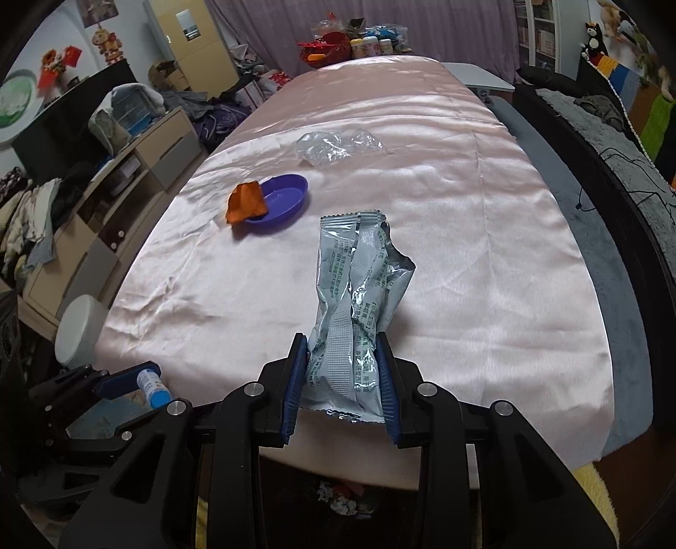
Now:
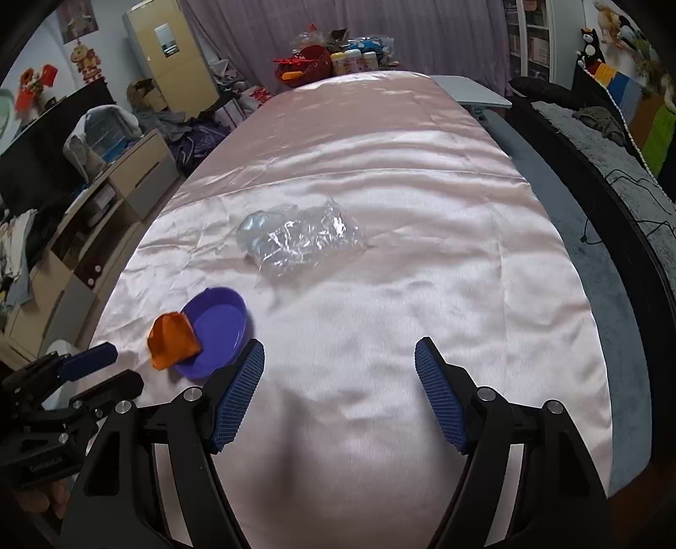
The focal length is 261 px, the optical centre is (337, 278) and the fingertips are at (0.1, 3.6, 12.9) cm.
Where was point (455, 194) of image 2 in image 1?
[448, 128]
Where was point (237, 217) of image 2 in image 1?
[288, 145]
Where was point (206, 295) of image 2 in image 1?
[271, 182]
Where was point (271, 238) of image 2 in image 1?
[322, 146]
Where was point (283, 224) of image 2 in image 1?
[331, 135]
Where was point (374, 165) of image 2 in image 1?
[391, 113]
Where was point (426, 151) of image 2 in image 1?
[429, 107]
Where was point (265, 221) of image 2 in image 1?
[317, 136]
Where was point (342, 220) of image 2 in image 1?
[372, 137]
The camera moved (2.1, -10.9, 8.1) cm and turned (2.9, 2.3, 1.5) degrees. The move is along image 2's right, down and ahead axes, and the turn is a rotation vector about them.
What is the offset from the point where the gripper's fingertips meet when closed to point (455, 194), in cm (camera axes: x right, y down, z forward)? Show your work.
Match in image 1: (448, 128)
Lens distortion: too large to triangulate
Depth ~ 21.5 cm
Right of the camera ~ 10.9 cm
Down from the camera ~ -7.8 cm
From the fingertips = (right, down, depth) - fingertips = (10.9, -7.8, 21.5) - (0.1, 3.6, 12.9) = (10.8, -11.4, 8.6) cm
Is that point where the fingertips would close? no
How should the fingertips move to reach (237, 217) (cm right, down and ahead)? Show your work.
Match in image 1: (288, 145)
Lens distortion: too large to triangulate
Depth ~ 27.5 cm
Right of the camera ~ -11.3 cm
Down from the camera ~ -6.9 cm
From the fingertips = (right, down, depth) - fingertips = (-11.3, -6.9, 27.5) - (0.1, 3.6, 12.9) = (-11.4, -10.5, 14.6) cm
Is that point where the fingertips would close? no
